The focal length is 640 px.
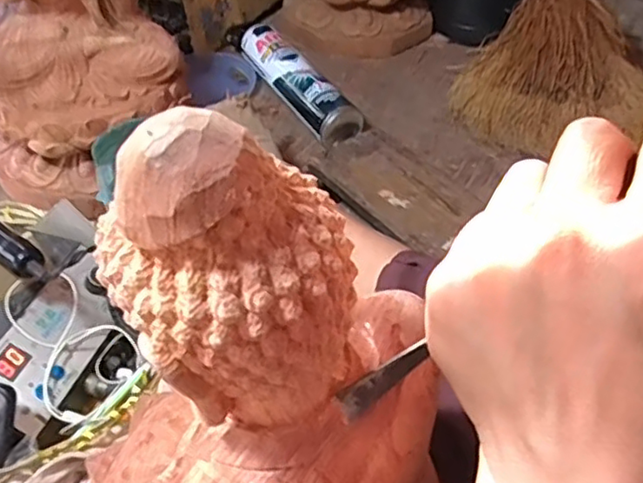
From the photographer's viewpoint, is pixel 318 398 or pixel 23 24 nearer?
pixel 318 398

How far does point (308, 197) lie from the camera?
0.17m

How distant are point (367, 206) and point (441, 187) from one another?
0.284ft

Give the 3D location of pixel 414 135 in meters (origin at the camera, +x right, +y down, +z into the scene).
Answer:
(0.125, -0.143, 0.858)

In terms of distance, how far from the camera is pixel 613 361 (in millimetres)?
160

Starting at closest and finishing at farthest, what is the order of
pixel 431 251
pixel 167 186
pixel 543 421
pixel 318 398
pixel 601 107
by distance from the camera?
1. pixel 167 186
2. pixel 543 421
3. pixel 318 398
4. pixel 431 251
5. pixel 601 107

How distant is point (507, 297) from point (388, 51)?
0.87m

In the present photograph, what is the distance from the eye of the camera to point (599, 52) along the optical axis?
84.1 cm

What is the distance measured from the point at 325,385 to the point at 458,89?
0.74 meters

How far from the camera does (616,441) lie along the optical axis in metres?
0.16

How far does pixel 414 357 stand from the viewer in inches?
7.76

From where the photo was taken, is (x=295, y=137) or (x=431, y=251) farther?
(x=295, y=137)

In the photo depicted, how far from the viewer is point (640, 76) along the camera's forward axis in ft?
2.73

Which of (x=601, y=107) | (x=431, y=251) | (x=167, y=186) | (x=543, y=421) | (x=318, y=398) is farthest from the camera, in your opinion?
(x=601, y=107)

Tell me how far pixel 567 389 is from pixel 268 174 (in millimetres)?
96

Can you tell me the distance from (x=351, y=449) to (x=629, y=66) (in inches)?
31.74

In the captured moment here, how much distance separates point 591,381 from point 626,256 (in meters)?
0.03

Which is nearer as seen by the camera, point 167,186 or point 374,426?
point 167,186

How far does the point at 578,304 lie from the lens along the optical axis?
6.32 inches

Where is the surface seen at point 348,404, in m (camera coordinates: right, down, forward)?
(0.008, 0.050, 0.197)

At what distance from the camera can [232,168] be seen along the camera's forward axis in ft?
0.49

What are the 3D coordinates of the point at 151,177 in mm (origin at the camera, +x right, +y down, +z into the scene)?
(-39, -15, 146)

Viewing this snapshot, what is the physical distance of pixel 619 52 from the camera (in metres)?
0.85
